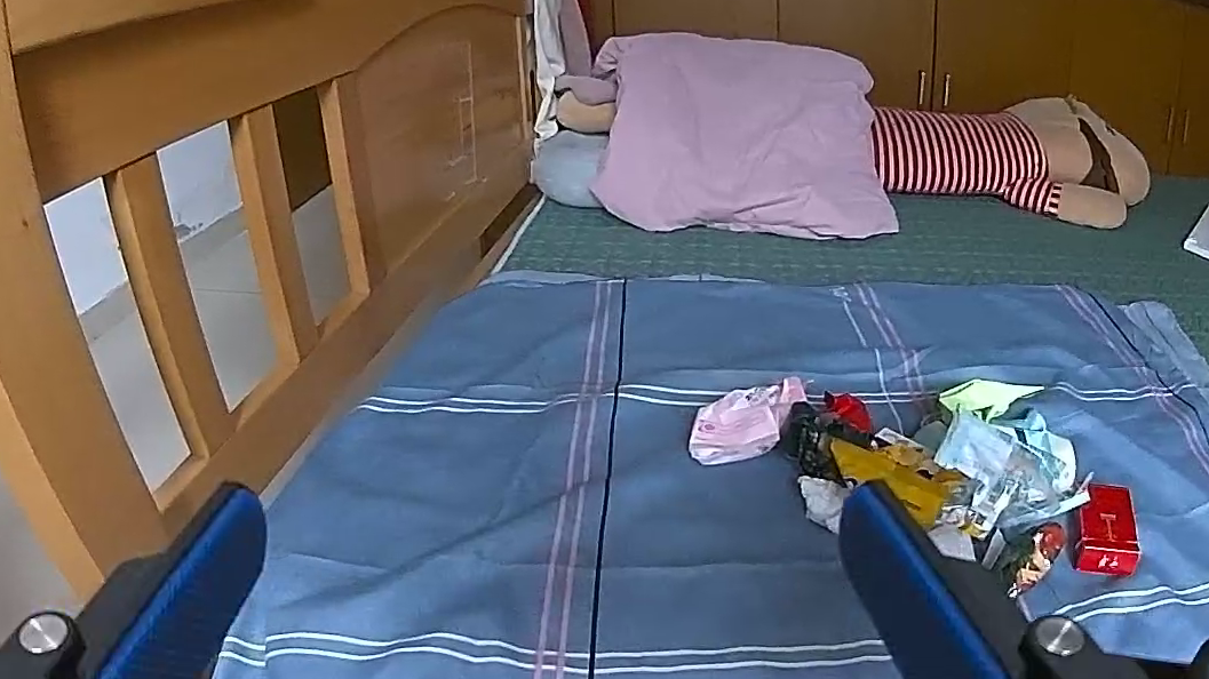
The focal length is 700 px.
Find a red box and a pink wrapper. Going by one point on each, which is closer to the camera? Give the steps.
Red box: at (1106, 527), depth ~ 42.1 cm
Pink wrapper: at (738, 424), depth ~ 59.6 cm
Compare the depths: 42.1 < 59.6
Answer: red box
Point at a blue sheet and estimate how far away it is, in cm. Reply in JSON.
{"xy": [578, 470], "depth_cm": 60.4}
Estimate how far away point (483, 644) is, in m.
0.435
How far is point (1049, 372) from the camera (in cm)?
65.2
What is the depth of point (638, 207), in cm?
109.4
